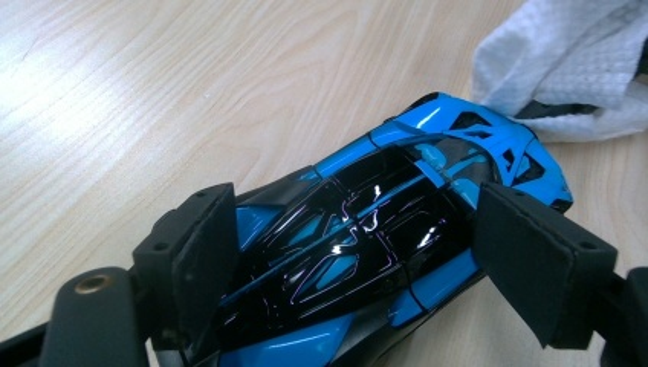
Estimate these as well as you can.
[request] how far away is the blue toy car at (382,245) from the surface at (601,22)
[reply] 111 millimeters
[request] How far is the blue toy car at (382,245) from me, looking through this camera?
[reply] 86 millimeters
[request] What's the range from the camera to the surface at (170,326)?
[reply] 63 millimeters
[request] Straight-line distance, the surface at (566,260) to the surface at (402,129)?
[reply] 66 millimeters
